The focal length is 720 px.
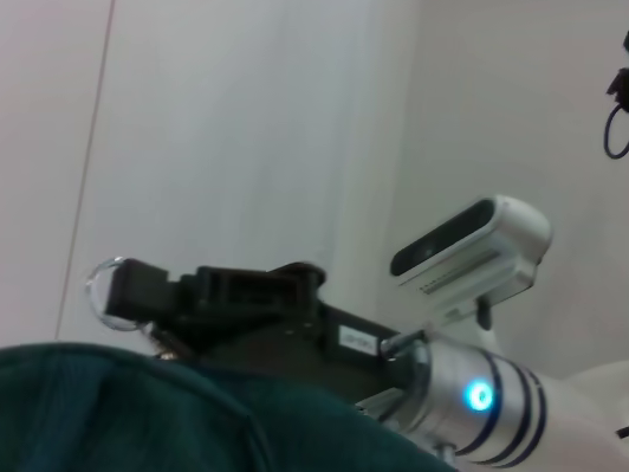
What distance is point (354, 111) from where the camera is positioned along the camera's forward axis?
4.059ft

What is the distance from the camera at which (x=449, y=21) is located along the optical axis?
154.2 cm

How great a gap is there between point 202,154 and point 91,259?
20.0cm

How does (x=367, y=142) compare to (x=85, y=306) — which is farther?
(x=367, y=142)

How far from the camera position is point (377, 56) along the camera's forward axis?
1317 mm

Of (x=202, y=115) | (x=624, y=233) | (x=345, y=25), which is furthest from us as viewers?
(x=624, y=233)

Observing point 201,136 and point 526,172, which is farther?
point 526,172

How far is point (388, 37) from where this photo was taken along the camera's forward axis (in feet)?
4.471

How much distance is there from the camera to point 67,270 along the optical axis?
606 mm

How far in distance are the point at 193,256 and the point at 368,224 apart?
0.664 meters

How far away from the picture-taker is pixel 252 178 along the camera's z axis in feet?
2.957

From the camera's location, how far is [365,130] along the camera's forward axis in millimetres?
1317

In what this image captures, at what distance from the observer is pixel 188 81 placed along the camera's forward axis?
0.738 meters

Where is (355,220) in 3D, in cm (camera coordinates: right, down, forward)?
(7.6, -2.9, 133.3)

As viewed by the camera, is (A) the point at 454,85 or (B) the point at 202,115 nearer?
(B) the point at 202,115

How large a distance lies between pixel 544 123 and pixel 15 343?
3.979 feet

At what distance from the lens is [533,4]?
1.512 metres

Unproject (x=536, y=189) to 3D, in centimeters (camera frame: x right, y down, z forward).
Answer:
(45.8, -9.5, 149.7)

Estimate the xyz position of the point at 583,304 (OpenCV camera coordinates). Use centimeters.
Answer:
(54.9, 14.0, 147.7)

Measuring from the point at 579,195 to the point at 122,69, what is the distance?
1107 millimetres

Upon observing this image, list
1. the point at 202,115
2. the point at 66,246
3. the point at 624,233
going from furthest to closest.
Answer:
1. the point at 624,233
2. the point at 202,115
3. the point at 66,246

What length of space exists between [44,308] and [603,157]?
1223 mm

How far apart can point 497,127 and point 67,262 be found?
1109 millimetres
